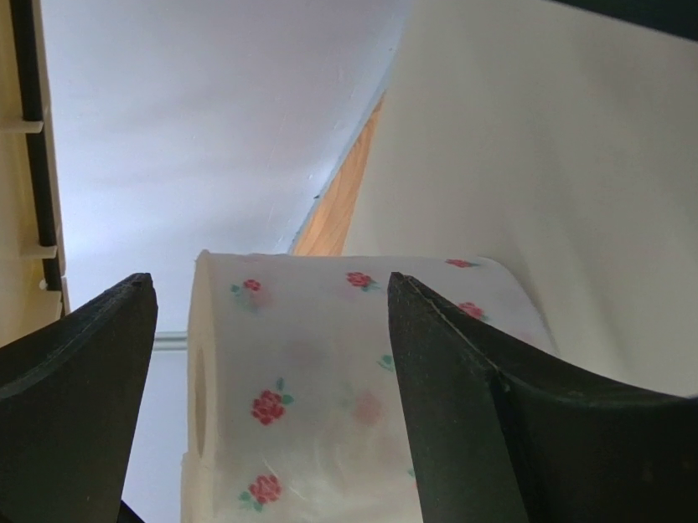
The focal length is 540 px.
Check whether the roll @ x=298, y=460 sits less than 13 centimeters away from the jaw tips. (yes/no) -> Yes
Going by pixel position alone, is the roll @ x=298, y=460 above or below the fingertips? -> Below
